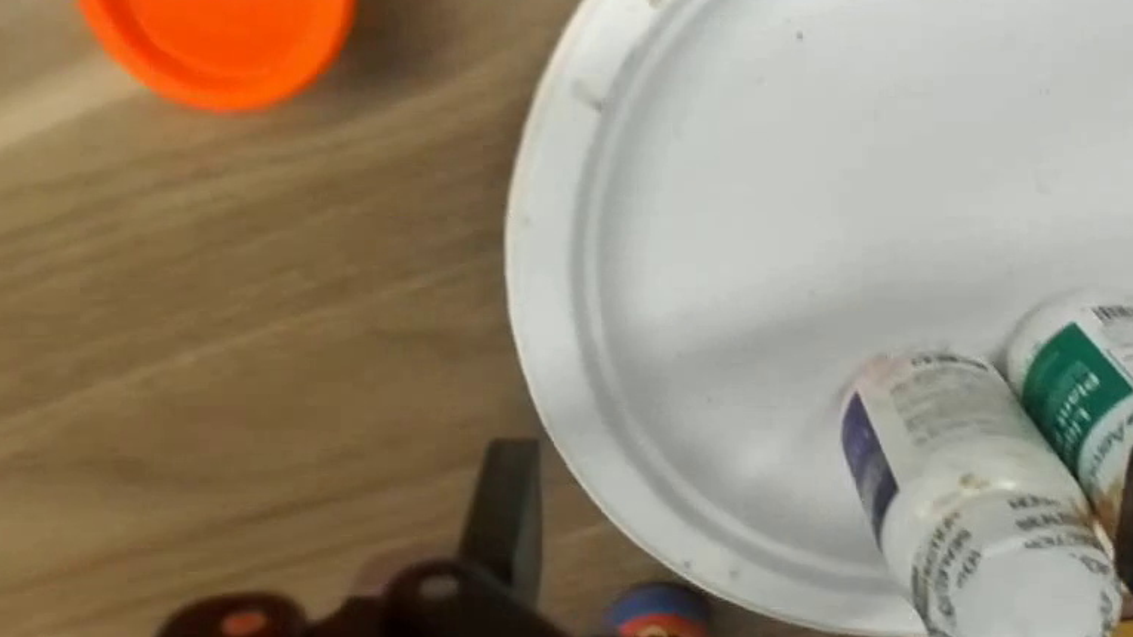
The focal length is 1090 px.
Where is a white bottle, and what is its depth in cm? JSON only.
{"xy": [976, 505], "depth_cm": 23.0}
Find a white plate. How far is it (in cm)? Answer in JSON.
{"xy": [997, 58], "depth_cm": 25.7}
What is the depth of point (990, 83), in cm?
26.0
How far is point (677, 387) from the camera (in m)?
0.288
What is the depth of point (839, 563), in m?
0.298
